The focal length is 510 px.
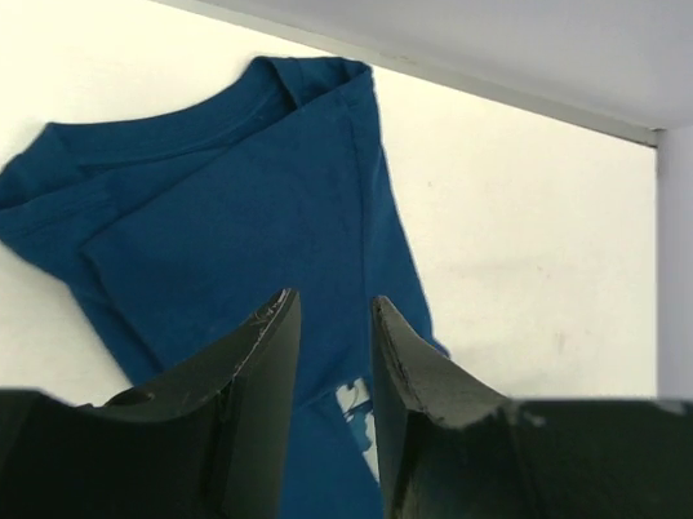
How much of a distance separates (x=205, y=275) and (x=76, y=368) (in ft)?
0.291

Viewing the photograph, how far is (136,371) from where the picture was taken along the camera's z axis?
303mm

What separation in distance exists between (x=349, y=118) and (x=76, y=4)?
0.602 ft

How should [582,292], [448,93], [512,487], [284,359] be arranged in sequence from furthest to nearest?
[582,292] → [448,93] → [284,359] → [512,487]

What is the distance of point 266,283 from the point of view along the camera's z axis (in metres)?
0.343

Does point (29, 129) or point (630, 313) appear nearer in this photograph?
point (29, 129)

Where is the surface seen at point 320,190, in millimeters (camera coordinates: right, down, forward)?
(-18, -50, 363)

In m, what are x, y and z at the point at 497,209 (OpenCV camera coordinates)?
(0.147, -0.049, 0.492)

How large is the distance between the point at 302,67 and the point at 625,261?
49.5cm

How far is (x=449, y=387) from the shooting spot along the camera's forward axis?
81 millimetres

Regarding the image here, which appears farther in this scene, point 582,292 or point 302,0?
point 582,292

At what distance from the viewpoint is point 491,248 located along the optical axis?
48.8 centimetres

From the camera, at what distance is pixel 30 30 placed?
0.265m

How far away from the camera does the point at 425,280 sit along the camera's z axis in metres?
0.439

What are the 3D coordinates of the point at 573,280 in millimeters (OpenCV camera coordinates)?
(256, 24, 569)

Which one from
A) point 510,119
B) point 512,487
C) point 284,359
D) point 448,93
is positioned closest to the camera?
point 512,487

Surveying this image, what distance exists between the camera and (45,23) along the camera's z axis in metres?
0.269

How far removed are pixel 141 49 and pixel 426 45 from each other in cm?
22.0

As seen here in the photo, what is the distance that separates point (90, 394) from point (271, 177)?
17.1 centimetres

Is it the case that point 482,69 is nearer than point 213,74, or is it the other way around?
point 213,74

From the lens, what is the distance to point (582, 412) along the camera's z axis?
33 mm

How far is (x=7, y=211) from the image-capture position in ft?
0.837

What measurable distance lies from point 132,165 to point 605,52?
1.225 feet
